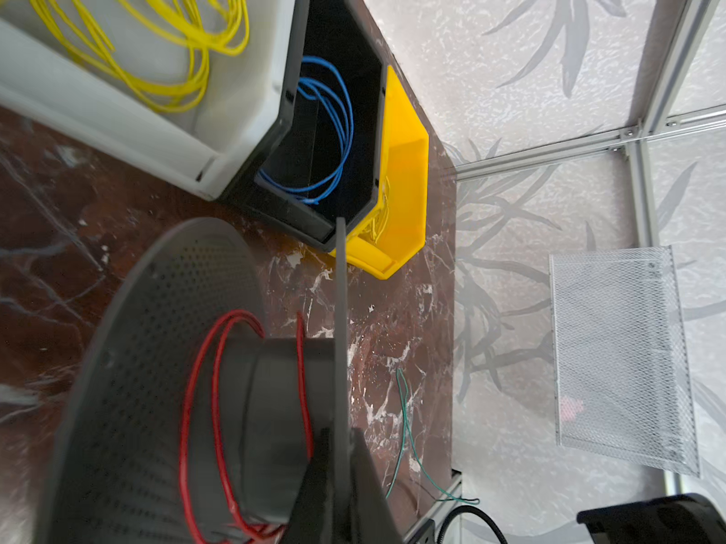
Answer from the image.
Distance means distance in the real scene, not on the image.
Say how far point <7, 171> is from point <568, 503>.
0.918 m

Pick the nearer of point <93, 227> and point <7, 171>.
point <7, 171>

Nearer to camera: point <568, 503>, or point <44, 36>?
point <44, 36>

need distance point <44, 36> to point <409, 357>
0.507 m

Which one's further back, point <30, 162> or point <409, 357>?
point <409, 357>

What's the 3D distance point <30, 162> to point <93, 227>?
0.037 m

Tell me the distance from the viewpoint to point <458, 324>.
0.827 m

